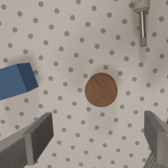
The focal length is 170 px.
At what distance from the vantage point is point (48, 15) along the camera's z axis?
0.628ft

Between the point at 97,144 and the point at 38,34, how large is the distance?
0.494ft

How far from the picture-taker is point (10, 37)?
0.201m

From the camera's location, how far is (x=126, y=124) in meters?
0.202

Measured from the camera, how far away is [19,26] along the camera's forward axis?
19.8 centimetres

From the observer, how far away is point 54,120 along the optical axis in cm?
21.3

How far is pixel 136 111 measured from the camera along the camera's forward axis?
19.8 cm

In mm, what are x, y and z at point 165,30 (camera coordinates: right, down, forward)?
(92, -61, 178)

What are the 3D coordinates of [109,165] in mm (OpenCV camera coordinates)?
(34, 107, 215)

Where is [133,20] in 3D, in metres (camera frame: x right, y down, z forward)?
(0.055, -0.071, 0.181)

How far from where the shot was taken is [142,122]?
0.654 feet

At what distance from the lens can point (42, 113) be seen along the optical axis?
0.699ft

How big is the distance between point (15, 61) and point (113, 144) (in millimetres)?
155

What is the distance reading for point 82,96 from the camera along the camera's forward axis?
20.3 cm
